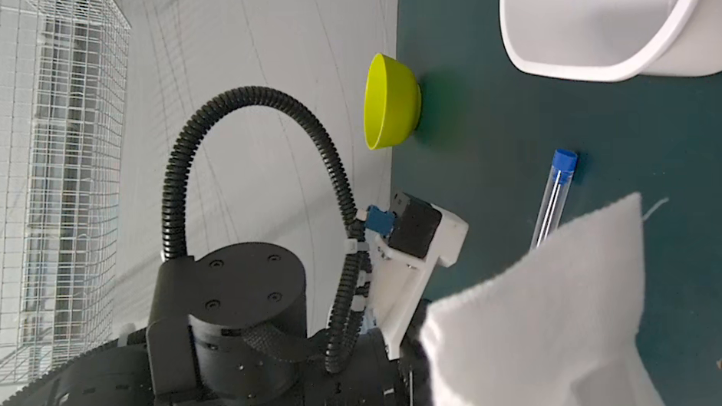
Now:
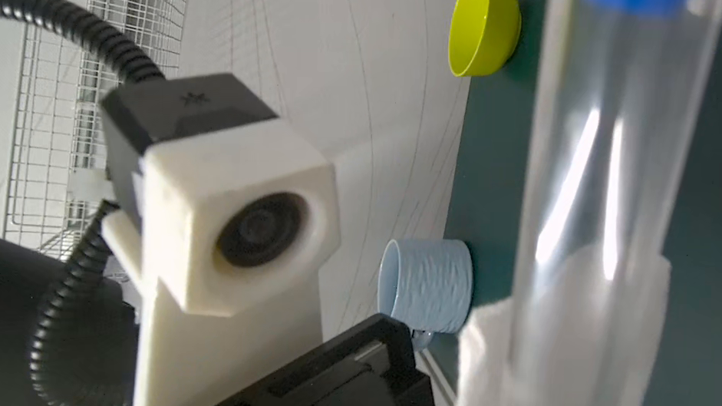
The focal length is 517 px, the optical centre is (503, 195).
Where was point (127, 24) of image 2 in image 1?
[68, 151]
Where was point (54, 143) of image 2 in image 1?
[6, 273]
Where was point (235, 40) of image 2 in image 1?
[171, 150]
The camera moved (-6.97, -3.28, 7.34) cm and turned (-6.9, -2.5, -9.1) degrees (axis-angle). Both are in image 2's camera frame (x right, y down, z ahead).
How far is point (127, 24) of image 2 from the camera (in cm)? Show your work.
Same point in image 1: (68, 151)
Lens distortion: small, but non-square pixels can throw off triangulation
Depth by eye ≈ 52.7 cm
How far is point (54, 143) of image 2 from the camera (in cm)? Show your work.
Same point in image 1: (6, 273)
Lens distortion: small
Without the rotation = (6, 273) rotated by (6.9, 2.5, 9.1) degrees = (47, 134)
Disparity in y = 134 − 143 = -9 px, too small to triangulate
Depth by eye ≈ 50.7 cm
